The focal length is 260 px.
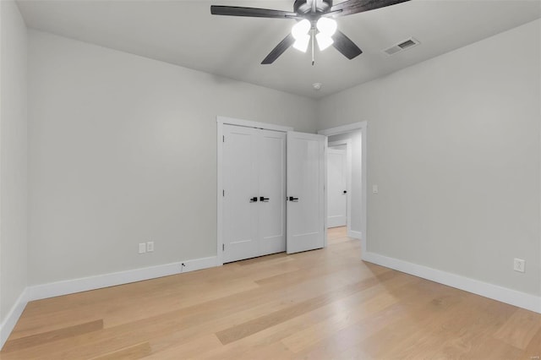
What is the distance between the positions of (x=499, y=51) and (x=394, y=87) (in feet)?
3.62

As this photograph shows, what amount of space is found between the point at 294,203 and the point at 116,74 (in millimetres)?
3002

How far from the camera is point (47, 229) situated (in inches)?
104

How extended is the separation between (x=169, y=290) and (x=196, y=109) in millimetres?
2273

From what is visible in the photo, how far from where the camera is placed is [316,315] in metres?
2.28

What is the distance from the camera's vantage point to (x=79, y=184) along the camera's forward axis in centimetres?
279

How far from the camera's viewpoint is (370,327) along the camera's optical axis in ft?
6.89

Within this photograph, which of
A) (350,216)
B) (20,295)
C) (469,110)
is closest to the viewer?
(20,295)

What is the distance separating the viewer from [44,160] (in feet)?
8.64

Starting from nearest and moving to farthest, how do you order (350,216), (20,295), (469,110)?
(20,295) < (469,110) < (350,216)

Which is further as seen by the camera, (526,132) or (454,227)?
(454,227)

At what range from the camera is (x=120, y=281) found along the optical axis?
9.75 ft

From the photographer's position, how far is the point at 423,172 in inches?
127

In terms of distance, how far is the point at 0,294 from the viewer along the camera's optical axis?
1.85 m

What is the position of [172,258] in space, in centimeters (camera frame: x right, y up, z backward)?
(-126, -101, -333)

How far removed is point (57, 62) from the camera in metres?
2.69

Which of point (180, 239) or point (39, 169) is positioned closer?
point (39, 169)

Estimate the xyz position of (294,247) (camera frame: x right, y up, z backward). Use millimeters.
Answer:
(396, -1105, -4258)

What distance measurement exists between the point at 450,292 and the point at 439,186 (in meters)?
1.17

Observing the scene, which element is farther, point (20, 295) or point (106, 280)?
point (106, 280)

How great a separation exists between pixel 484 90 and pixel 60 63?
4.45 meters

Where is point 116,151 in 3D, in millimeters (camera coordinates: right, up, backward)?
(-1777, 326, -2982)

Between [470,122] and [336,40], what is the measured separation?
6.02ft
